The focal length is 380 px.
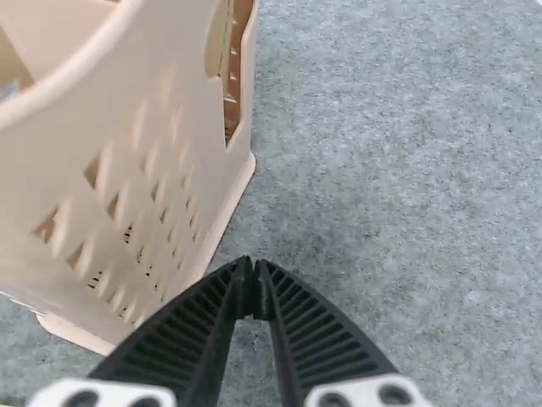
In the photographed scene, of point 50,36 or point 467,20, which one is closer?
point 50,36

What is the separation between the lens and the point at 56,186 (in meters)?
0.078

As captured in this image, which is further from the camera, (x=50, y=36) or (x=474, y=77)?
(x=474, y=77)

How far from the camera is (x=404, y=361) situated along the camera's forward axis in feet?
0.636

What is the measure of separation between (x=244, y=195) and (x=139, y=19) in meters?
0.160

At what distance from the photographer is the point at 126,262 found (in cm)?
12.2

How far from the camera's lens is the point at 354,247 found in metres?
0.225

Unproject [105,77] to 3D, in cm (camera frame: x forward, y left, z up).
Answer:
(7.9, 3.6, 2.6)

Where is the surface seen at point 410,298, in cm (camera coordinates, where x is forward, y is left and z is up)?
(21.1, -7.2, -5.2)

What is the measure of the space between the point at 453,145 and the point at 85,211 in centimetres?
25.0

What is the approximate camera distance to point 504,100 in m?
0.297

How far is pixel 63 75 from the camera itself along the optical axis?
0.228 ft

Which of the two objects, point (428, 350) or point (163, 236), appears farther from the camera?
point (428, 350)

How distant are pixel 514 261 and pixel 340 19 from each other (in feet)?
0.793

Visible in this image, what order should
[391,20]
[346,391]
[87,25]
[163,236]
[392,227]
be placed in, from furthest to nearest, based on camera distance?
[391,20] → [392,227] → [163,236] → [87,25] → [346,391]

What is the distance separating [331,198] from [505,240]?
0.108 metres

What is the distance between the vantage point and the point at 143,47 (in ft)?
0.286

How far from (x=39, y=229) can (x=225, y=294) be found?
0.165ft

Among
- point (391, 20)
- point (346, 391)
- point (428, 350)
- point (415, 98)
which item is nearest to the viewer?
point (346, 391)

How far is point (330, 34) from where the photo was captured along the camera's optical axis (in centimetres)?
32.7

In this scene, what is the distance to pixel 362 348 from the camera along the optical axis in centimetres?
8.8

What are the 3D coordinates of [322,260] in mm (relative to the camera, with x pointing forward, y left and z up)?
(219, -25, -33)
